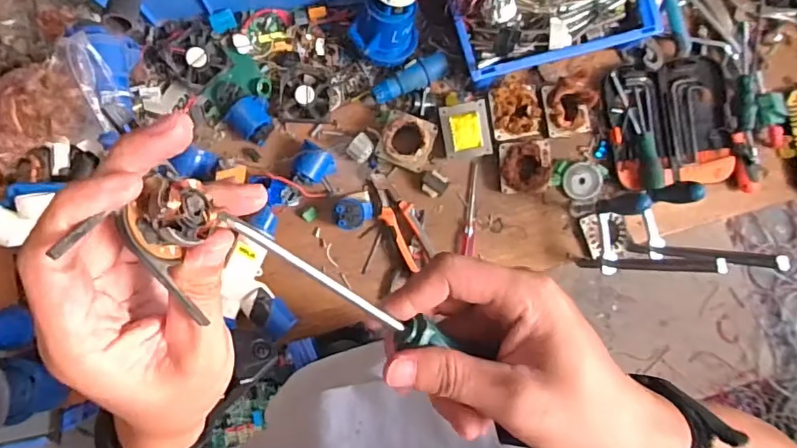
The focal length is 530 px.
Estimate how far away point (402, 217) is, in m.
0.845
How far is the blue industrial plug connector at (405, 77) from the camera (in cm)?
85.6
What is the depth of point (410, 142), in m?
0.819
